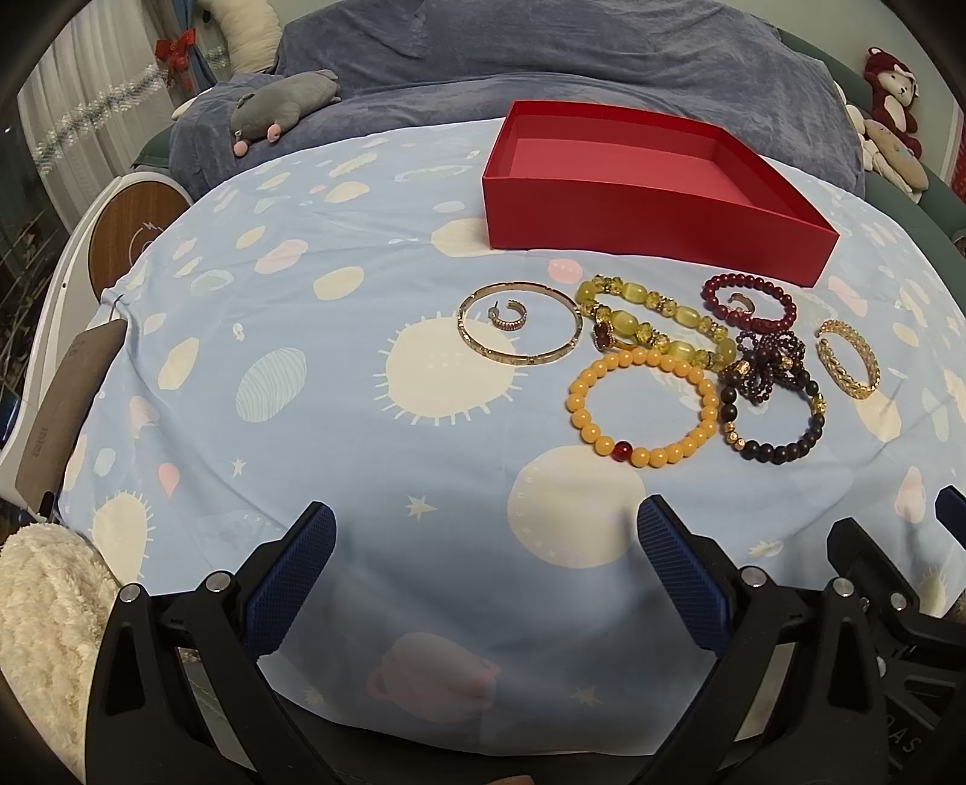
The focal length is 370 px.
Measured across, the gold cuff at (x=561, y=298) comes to 6.2 centimeters.
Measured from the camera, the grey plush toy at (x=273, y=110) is 72.4 centimeters away.
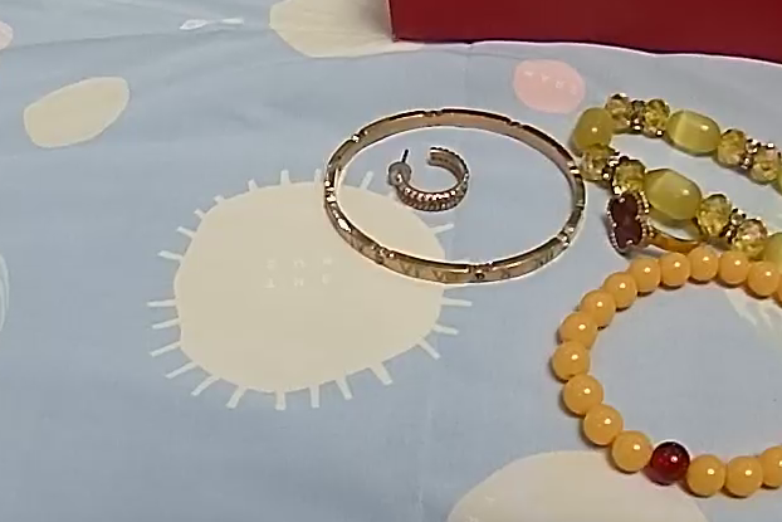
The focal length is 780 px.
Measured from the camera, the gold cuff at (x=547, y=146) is 18.5 centimeters away.
